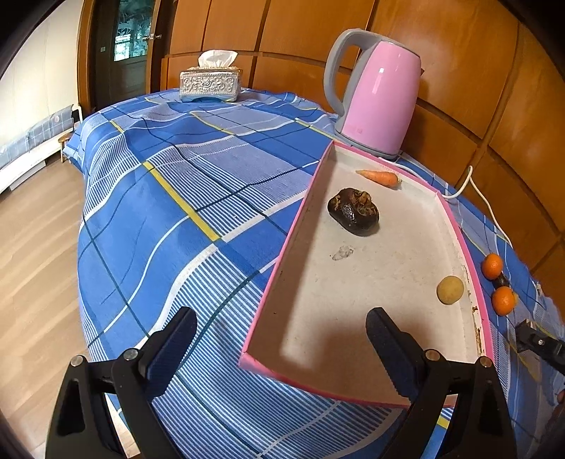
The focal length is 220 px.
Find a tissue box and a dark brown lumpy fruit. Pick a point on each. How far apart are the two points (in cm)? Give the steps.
Tissue box: pixel (220, 83), depth ≈ 44.5 cm
Dark brown lumpy fruit: pixel (352, 208), depth ≈ 18.1 cm
Difference in the image plane ≈ 45.9 cm
Depth difference = 44.5 - 18.1 = 26.4 cm
Straight-line distance = √(difference in the image plane² + depth difference²) = √(45.9² + 26.4²) = 53.0 cm
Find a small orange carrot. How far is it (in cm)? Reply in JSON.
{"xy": [387, 179], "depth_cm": 26.9}
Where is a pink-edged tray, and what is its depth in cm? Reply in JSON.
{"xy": [307, 338], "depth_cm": 11.9}
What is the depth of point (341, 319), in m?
0.132
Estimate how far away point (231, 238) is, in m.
0.162
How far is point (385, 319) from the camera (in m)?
0.092
